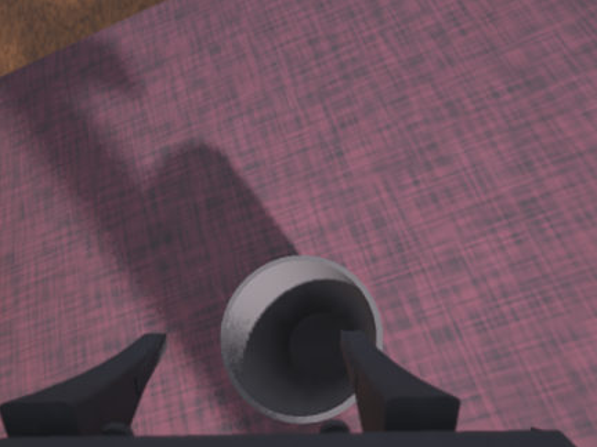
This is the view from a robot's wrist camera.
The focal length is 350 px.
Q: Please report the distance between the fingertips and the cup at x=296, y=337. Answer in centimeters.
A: 19 centimeters
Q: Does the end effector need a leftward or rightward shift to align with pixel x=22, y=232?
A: left
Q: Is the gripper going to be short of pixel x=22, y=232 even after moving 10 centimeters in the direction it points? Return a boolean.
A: true
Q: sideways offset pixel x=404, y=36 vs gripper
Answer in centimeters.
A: right 13 centimeters
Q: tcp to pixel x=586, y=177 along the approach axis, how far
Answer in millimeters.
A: 194 millimeters
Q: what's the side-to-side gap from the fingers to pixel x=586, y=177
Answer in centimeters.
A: right 25 centimeters
